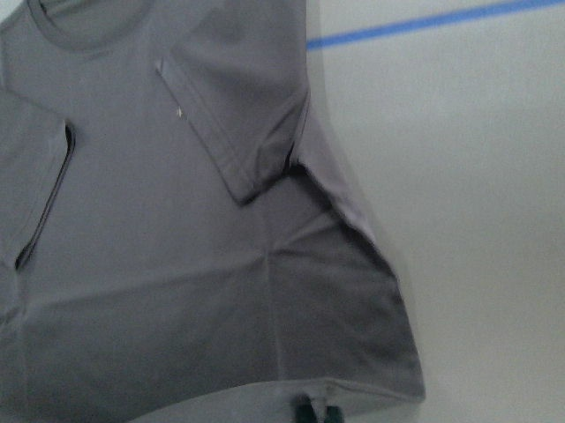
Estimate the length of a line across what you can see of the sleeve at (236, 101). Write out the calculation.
True size ~ 12.0 cm
Edge pixels: (192, 127), (305, 61)
Apparent size = sqrt((305 - 192)**2 + (127 - 61)**2) = 131 px
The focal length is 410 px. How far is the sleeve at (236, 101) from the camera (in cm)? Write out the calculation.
Distance from the camera = focal length * true size / apparent size = 410 * 12.0 / 131 = 37.6 cm
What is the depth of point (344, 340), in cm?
32.7
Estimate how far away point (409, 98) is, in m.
0.334
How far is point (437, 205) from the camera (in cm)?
31.8
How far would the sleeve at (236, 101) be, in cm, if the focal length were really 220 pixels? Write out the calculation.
Distance from the camera = focal length * true size / apparent size = 220 * 12.0 / 131 = 20.2 cm
